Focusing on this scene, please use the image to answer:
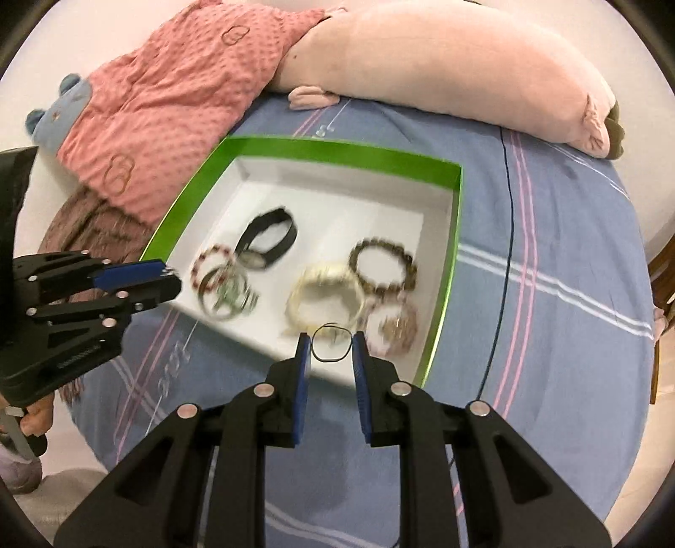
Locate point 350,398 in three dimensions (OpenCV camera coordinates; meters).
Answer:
(0.015, 0.106, 0.206)

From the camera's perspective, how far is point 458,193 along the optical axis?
19.5cm

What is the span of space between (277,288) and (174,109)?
349 mm

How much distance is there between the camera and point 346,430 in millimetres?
195

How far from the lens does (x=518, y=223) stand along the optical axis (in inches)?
9.89

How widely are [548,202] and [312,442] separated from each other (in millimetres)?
406

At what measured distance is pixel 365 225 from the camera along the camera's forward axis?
27.5 cm

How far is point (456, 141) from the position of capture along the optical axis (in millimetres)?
319

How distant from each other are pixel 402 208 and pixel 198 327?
0.262 metres

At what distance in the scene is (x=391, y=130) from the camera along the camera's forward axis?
0.343 meters

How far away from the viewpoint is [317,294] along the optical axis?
0.820 feet

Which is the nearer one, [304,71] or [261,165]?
[261,165]

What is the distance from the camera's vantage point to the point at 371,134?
0.344 metres

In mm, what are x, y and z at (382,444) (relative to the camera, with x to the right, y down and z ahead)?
(15, 52, 67)

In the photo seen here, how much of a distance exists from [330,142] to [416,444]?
0.258 metres

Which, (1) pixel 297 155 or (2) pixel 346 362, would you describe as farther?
(1) pixel 297 155

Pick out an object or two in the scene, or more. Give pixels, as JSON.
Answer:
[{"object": "thin dark wire ring", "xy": [332, 342]}]

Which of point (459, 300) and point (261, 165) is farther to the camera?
point (261, 165)
